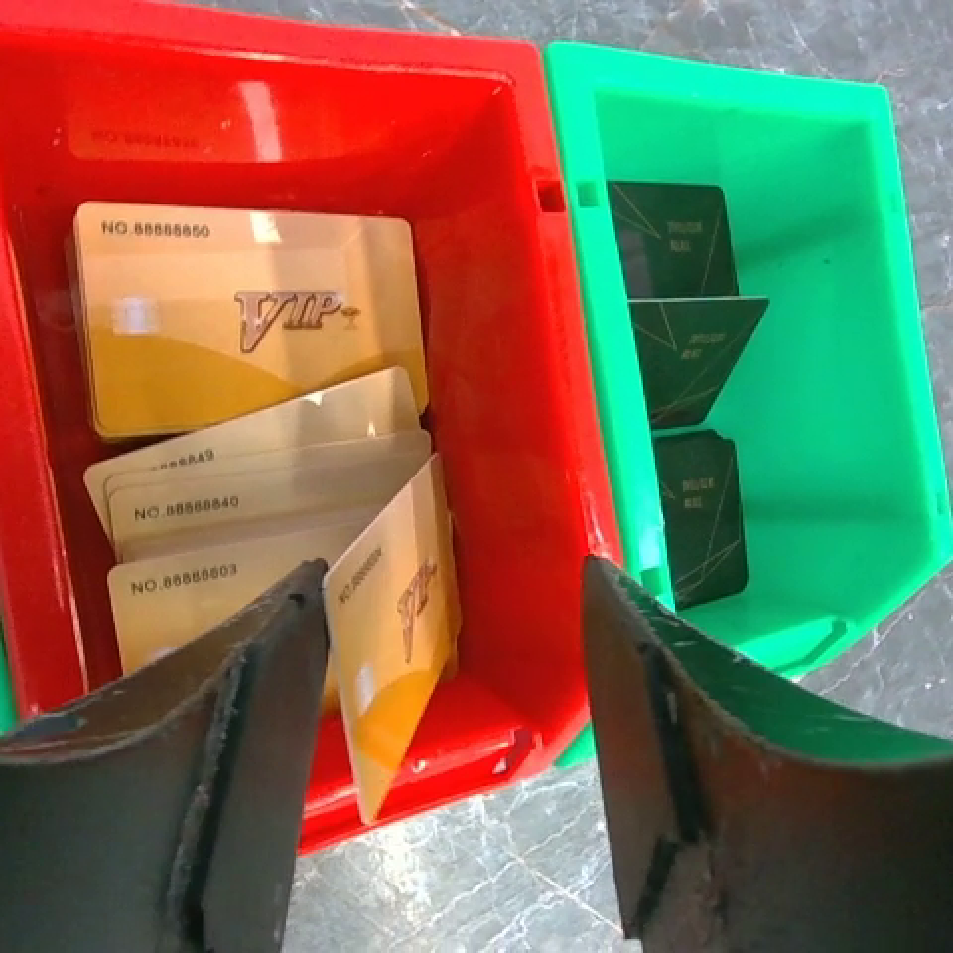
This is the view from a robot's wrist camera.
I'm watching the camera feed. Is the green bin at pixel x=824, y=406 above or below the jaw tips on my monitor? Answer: Above
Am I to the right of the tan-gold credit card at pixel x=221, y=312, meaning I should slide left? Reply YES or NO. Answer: YES
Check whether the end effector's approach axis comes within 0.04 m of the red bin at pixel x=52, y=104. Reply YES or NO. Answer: NO
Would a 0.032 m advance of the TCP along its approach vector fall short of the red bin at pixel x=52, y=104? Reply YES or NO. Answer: YES
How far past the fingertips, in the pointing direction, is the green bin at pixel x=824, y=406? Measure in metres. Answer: 0.097 m
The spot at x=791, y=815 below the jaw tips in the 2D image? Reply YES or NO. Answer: YES
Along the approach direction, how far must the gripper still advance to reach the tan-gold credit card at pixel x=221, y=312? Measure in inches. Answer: 3.0 in
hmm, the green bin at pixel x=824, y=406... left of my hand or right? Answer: Right
